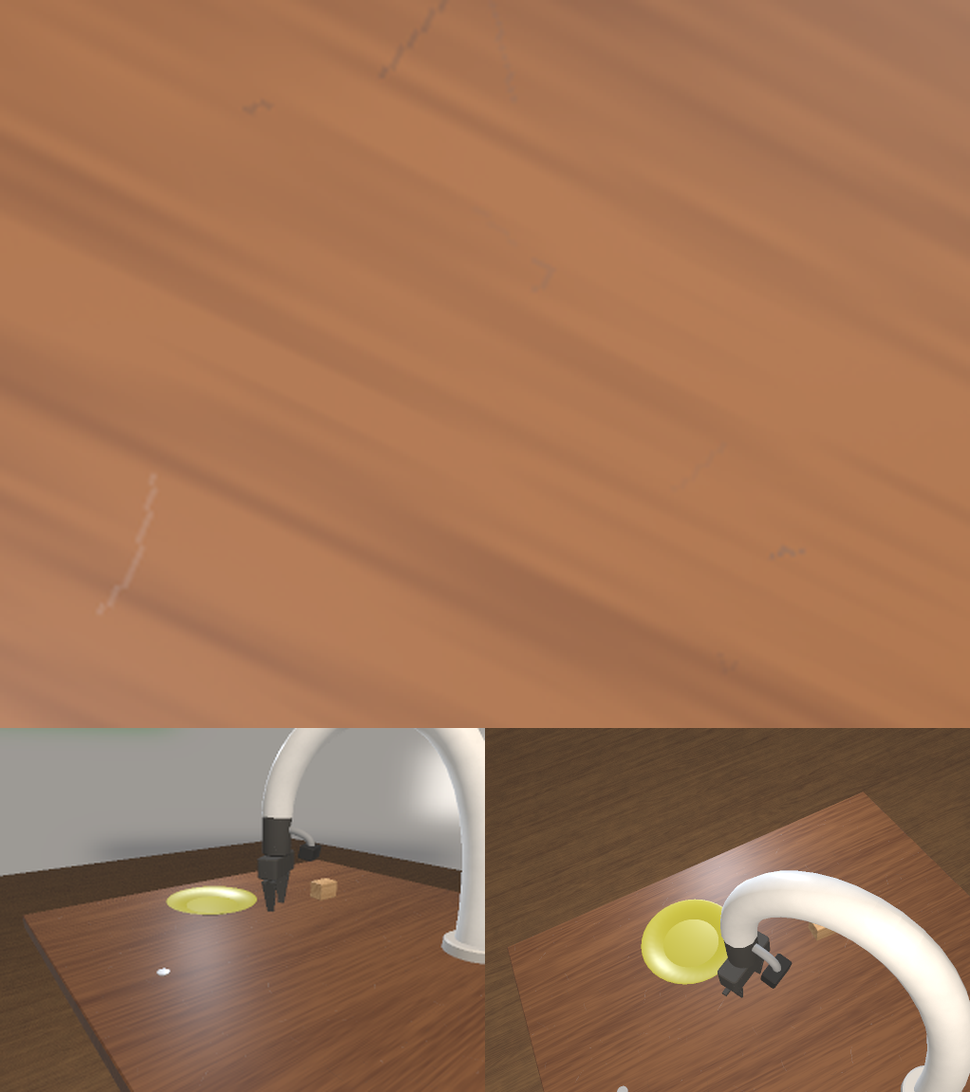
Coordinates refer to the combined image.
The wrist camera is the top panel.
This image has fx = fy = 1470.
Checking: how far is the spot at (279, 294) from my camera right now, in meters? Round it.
0.13 m.
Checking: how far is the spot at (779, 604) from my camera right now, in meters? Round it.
0.13 m.
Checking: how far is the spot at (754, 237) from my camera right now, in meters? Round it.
0.13 m.
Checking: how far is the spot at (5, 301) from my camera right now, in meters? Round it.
0.13 m.
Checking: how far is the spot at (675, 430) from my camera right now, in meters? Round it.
0.13 m.
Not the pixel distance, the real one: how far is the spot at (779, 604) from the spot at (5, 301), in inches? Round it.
3 in.
